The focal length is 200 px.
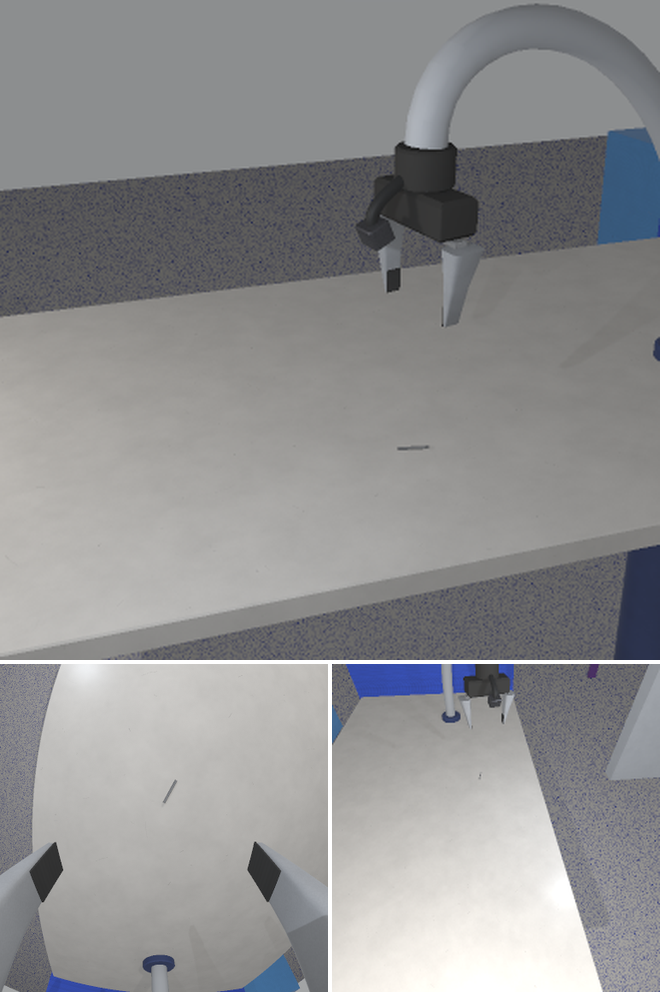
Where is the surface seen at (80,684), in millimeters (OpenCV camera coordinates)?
(-115, -203, 209)

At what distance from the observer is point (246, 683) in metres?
0.23

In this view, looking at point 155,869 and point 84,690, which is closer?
point 84,690

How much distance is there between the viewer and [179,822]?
1.007ft

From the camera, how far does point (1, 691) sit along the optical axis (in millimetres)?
616

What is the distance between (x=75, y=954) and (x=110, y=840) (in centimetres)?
40.4

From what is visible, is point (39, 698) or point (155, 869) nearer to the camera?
point (155, 869)

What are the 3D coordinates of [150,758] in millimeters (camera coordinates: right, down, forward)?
(-18, -97, 264)

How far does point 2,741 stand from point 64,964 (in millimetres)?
1088

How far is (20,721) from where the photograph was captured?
0.71m

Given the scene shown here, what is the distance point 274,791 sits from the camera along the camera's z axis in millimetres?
299

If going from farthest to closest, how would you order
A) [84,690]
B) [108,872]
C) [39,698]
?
[39,698]
[108,872]
[84,690]

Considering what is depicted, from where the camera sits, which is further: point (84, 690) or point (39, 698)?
point (39, 698)

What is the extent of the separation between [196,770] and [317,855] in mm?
363

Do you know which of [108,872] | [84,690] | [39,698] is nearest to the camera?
[84,690]

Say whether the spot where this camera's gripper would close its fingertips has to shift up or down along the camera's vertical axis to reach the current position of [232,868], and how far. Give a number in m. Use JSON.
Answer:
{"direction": "down", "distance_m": 0.061}

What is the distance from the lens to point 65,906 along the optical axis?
1.191ft

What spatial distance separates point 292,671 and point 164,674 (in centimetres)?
22.7

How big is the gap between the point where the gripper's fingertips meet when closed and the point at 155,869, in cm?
24.9

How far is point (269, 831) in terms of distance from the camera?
328mm

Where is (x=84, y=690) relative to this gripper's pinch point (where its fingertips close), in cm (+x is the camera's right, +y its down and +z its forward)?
(-10.4, -20.8, 11.7)

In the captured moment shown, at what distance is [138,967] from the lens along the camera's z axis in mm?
484

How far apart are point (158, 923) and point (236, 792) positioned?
12.18 inches

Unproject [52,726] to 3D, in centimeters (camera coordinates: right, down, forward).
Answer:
(-16.0, -14.7, 22.9)

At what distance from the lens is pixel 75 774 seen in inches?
10.32

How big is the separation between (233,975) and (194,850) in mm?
620
